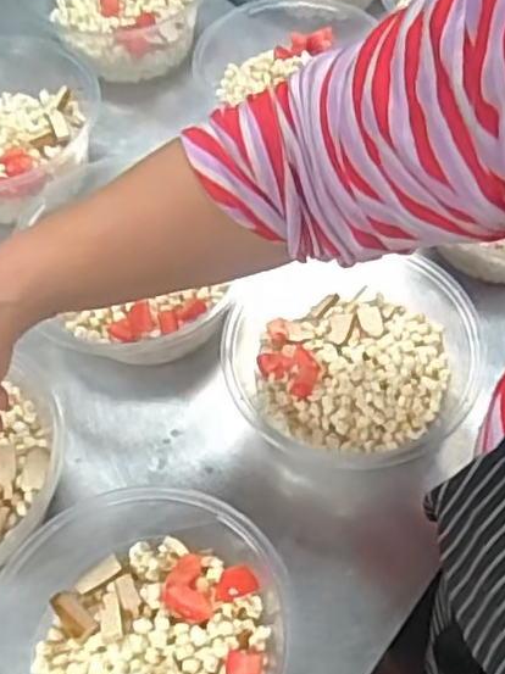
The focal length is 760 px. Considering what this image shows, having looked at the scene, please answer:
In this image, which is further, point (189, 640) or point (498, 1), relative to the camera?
point (189, 640)

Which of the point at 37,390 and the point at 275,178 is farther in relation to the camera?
the point at 37,390

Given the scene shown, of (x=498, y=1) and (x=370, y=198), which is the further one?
(x=370, y=198)

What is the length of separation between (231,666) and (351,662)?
85 mm

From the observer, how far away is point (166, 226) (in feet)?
1.265

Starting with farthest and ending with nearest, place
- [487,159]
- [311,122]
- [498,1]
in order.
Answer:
[311,122] > [487,159] > [498,1]

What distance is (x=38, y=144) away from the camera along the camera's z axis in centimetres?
64.4

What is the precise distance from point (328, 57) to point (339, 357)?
0.215 m

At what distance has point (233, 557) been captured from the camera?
1.507 ft

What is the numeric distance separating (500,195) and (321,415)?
9.68 inches

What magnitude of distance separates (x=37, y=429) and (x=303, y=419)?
0.173 m

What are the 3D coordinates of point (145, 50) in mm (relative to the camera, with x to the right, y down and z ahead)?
(-95, -260, 706)

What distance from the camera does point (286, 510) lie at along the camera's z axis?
1.698ft

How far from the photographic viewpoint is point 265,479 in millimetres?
528

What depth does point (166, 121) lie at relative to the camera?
71.3 centimetres

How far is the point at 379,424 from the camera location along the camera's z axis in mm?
492

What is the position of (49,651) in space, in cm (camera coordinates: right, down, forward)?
(-11.5, 18.1, 44.9)

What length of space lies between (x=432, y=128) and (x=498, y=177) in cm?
3.2

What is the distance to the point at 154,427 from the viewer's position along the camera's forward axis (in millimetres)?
556

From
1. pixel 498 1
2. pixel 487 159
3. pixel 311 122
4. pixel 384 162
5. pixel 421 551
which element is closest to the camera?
pixel 498 1

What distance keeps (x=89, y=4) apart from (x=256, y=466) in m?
0.478

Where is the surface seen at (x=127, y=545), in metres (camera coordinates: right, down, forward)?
(-0.076, 0.129, 0.479)

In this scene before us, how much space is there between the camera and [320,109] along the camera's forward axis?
0.351 metres
